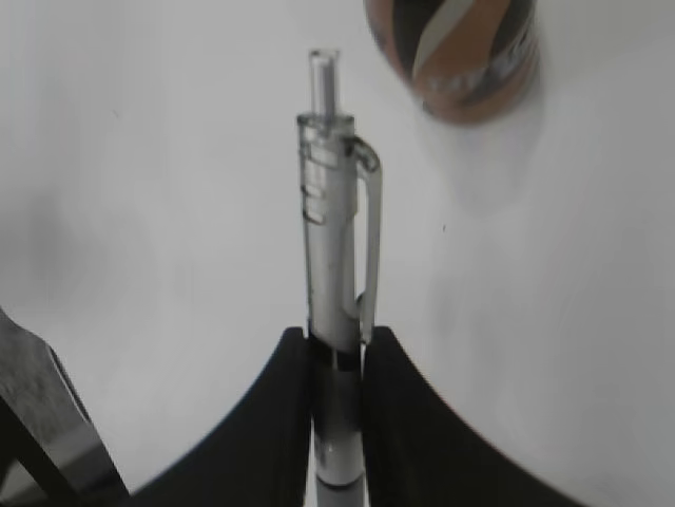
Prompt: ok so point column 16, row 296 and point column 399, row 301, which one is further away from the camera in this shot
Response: point column 16, row 296

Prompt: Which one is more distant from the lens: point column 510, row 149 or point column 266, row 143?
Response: point column 266, row 143

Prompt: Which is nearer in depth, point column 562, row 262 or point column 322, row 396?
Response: point column 322, row 396

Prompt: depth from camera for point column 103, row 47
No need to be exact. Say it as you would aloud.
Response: thirteen inches

